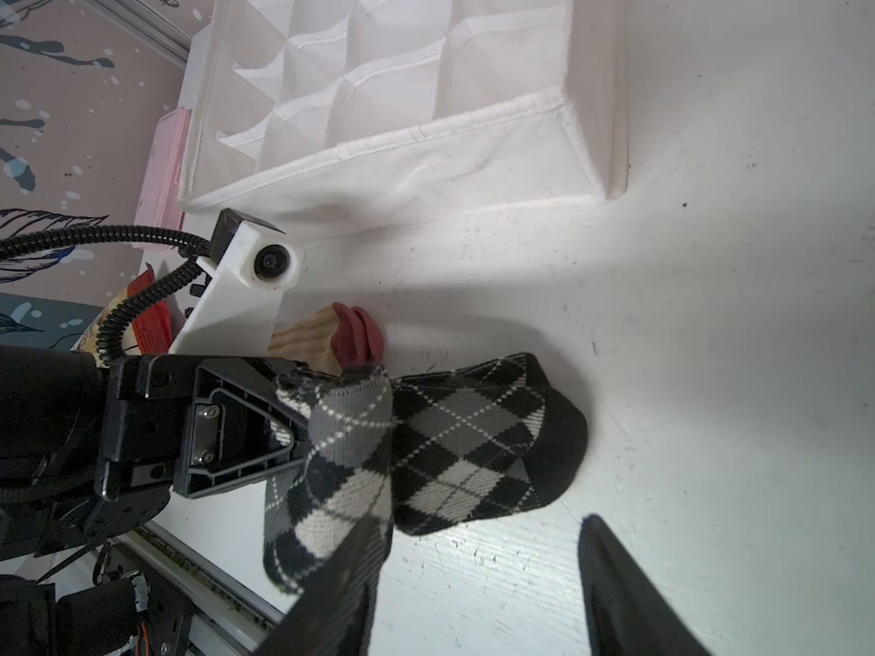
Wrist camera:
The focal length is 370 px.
How much reach is still needed along the approach axis to get level with the white cell organizer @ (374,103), in cm? Leave out the unit. -> 21.1
Give me the side offset to the white cell organizer, measured from the fingertips. Measure in cm. Leave out the unit. Count right as positive. -> -6.5
From the hand camera, give the white cell organizer's vertical offset from the gripper centerline. Measure in cm. Leave out the unit. Count down as positive. -> -9.9
